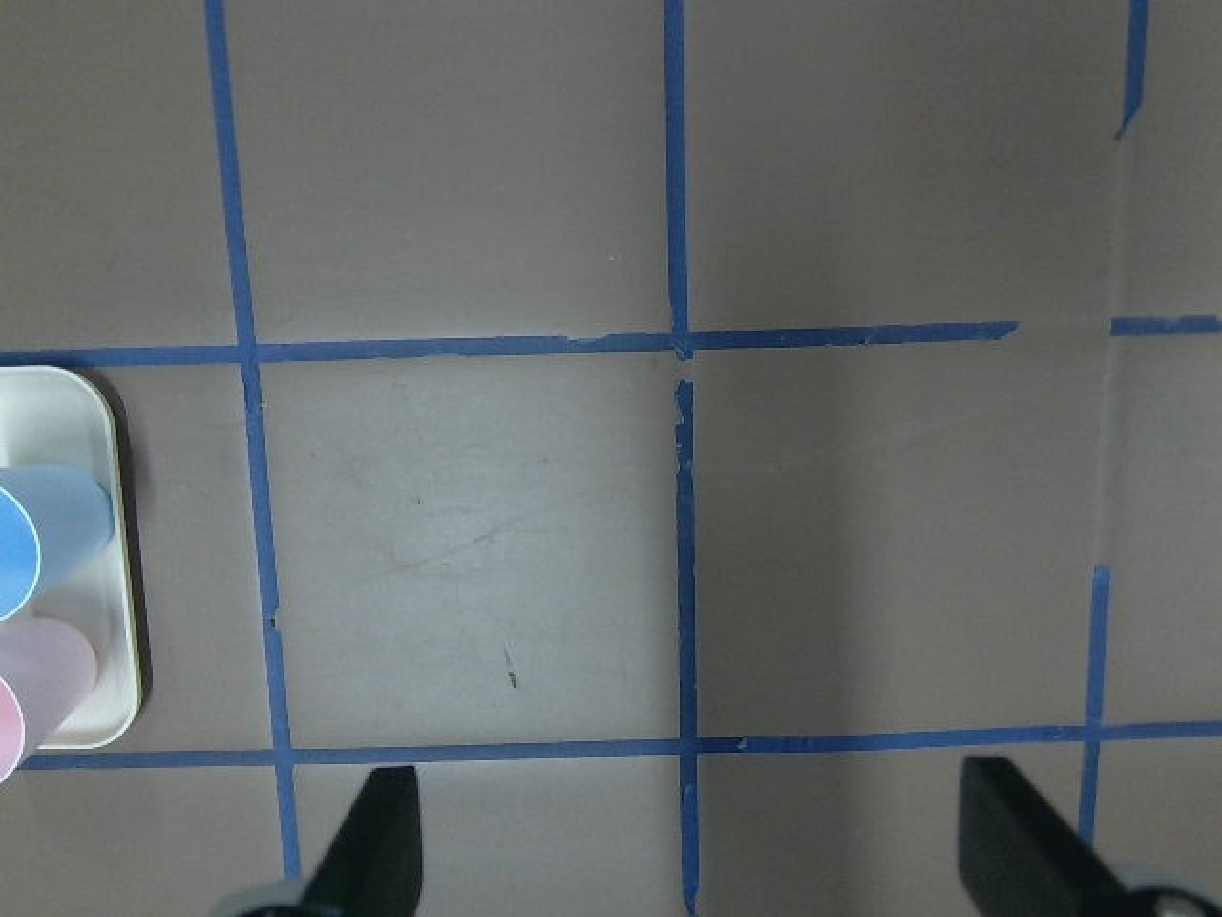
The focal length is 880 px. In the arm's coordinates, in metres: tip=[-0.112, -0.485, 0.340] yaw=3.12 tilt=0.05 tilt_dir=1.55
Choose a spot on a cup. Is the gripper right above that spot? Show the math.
Cup: at (58, 524)
Spot straight below the gripper: (638, 470)
Offset right in the picture ~ -0.304 m
Offset up in the picture ~ -0.017 m
Picture right, in the arm's axes = (cos(yaw), sin(yaw)) = (cos(3.12), sin(3.12)) = (-1.000, 0.022)
Picture up, in the arm's axes = (-sin(yaw), cos(yaw)) = (-0.022, -1.000)
Move = offset right * picture right + offset up * picture up = -0.304 * (-1.000, 0.022) + (-0.017) * (-0.022, -1.000) = (0.304, 0.010) m
Target = tip + move = (-0.112, -0.485) + (0.304, 0.010) = (0.192, -0.475) m
Length of the move = sqrt(0.304**2 + 0.010**2) = 0.304 m
Lined up (within 0.02 m)? 0.304 >= 0.02, so no
